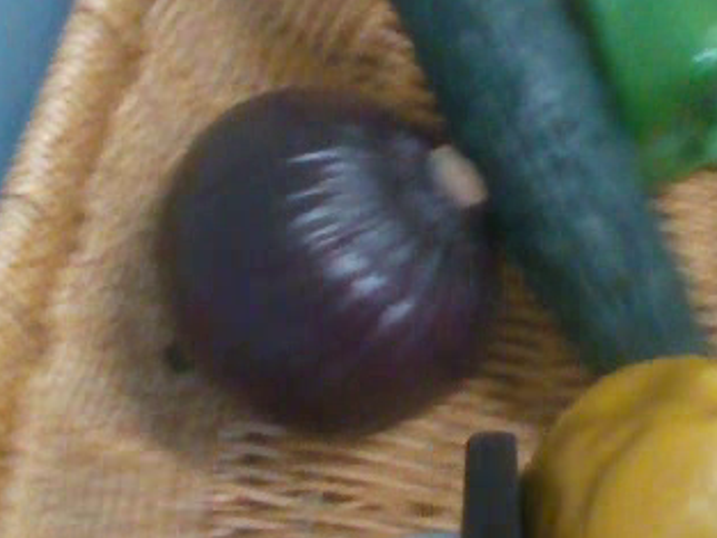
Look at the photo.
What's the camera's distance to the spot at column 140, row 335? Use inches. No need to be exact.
13 inches.
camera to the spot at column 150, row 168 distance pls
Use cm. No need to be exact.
34 centimeters.
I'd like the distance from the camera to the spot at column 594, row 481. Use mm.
164 millimeters.
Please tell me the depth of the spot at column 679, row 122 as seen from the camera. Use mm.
315 millimeters.
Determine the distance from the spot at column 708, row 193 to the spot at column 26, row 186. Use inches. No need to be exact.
7 inches.
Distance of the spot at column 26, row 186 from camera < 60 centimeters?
Yes.
